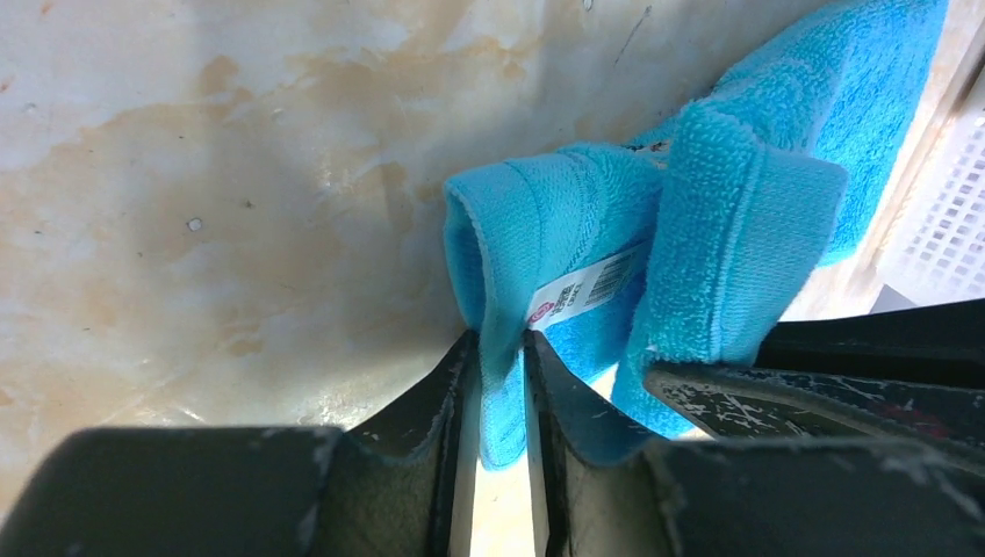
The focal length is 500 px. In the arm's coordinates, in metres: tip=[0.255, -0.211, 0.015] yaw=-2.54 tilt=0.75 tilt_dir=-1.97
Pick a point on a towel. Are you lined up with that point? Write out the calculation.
Towel: at (795, 130)
Where the gripper would land if lowered straight down: (485, 332)
Error right in the image ≈ 0.057 m
Error up in the image ≈ 0.062 m
Image right, in the arm's axes = (cos(yaw), sin(yaw)) = (cos(-2.54), sin(-2.54)) = (-0.824, -0.566)
Image up, in the arm's axes = (-sin(yaw), cos(yaw)) = (0.566, -0.824)
Move = error right × image right + error up × image up = 0.057 × (-0.824, -0.566) + 0.062 × (0.566, -0.824) = (-0.012, -0.083) m
Target = tip + move = (0.255, -0.211) + (-0.012, -0.083) = (0.243, -0.294) m
Distance to move = √((-0.012)² + (-0.083)²) = 0.084 m
Lined up (within 0.02 m)? 0.084 ≥ 0.02, so no
